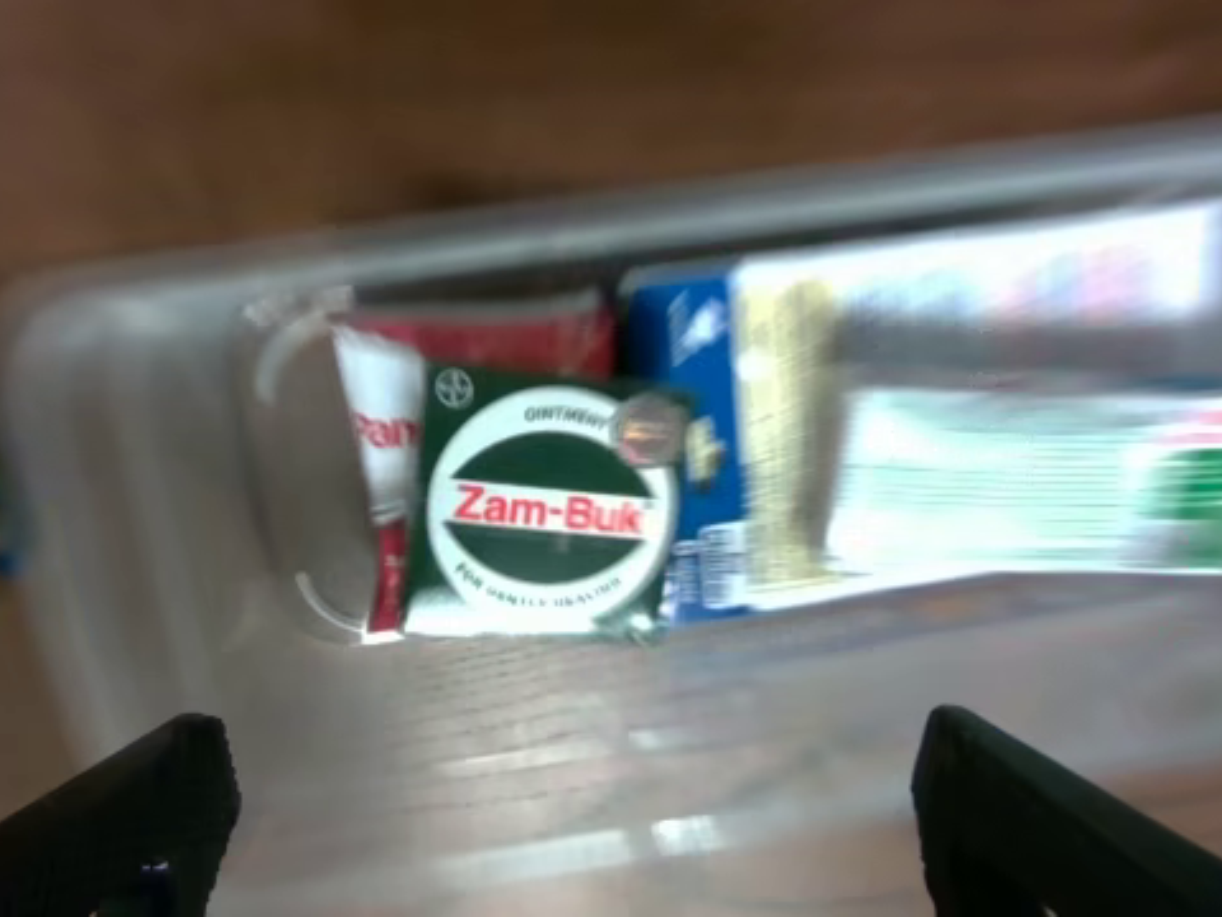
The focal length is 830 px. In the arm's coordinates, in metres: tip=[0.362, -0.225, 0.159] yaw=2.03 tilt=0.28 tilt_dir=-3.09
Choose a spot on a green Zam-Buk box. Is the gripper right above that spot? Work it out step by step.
Green Zam-Buk box: pixel (551, 457)
Spot straight below the gripper: (502, 527)
Offset right in the picture: about 0.010 m
Offset up in the picture: about 0.016 m
Picture right, in the arm's axes = (cos(yaw), sin(yaw)) = (cos(2.03), sin(2.03)) = (-0.443, 0.896)
Picture up, in the arm's axes = (-sin(yaw), cos(yaw)) = (-0.896, -0.443)
Move = offset right * picture right + offset up * picture up = 0.010 * (-0.443, 0.896) + 0.016 * (-0.896, -0.443) = (-0.019, 0.002) m
Target = tip + move = (0.362, -0.225) + (-0.019, 0.002) = (0.343, -0.223) m
Length of the move = sqrt((-0.019)^2 + 0.002^2) = 0.019 m
Lined up (within 0.02 m)? 0.019 < 0.02, so yes
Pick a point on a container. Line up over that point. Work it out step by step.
Container: pixel (472, 773)
Spot straight below the gripper: (502, 527)
Offset right in the picture: about -0.007 m
Offset up in the picture: about -0.107 m
Picture right, in the arm's axes = (cos(yaw), sin(yaw)) = (cos(2.03), sin(2.03)) = (-0.443, 0.896)
Picture up, in the arm's axes = (-sin(yaw), cos(yaw)) = (-0.896, -0.443)
Move = offset right * picture right + offset up * picture up = -0.007 * (-0.443, 0.896) + (-0.107) * (-0.896, -0.443) = (0.099, 0.041) m
Target = tip + move = (0.362, -0.225) + (0.099, 0.041) = (0.461, -0.184) m
Length of the move = sqrt(0.099^2 + 0.041^2) = 0.107 m
Lined up before the move (within 0.02 m)? 0.107 >= 0.02, so no
